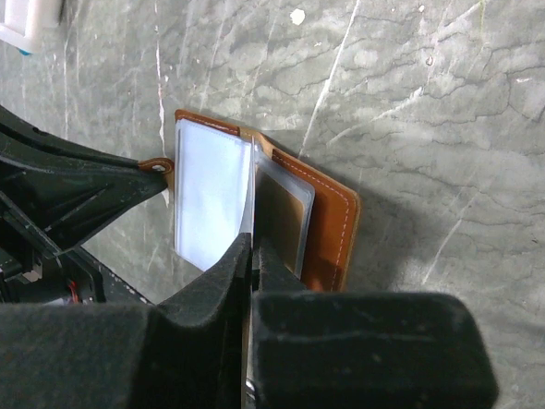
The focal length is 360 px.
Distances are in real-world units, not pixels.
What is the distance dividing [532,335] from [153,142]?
0.243m

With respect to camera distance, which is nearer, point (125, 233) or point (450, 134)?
point (450, 134)

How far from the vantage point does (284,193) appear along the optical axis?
16.7cm

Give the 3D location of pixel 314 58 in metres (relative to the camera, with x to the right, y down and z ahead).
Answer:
(0.019, -0.065, 0.159)

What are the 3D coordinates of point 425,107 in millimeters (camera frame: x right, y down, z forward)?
(56, -36, 133)

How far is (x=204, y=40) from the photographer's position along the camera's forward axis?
0.204 m

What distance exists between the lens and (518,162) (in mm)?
117

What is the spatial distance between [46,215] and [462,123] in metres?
0.219

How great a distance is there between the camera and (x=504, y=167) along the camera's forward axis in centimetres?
12.0

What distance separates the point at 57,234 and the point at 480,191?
0.736 ft

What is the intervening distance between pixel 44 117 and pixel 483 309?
1.529 ft

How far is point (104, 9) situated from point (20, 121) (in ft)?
0.390

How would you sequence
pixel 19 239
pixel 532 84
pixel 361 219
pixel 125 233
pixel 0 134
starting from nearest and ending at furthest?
1. pixel 532 84
2. pixel 361 219
3. pixel 0 134
4. pixel 19 239
5. pixel 125 233

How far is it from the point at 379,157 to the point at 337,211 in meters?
0.028

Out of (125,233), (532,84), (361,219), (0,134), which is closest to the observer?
(532,84)

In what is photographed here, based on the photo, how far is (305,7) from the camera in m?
0.156

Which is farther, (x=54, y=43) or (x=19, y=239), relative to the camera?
(x=54, y=43)

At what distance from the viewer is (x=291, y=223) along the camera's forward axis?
16.6 centimetres

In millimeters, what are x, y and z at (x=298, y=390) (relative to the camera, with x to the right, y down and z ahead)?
(2, 15, 29)

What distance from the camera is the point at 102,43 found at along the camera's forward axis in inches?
11.24

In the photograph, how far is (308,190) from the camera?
158 millimetres

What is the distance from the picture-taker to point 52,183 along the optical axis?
0.203 meters
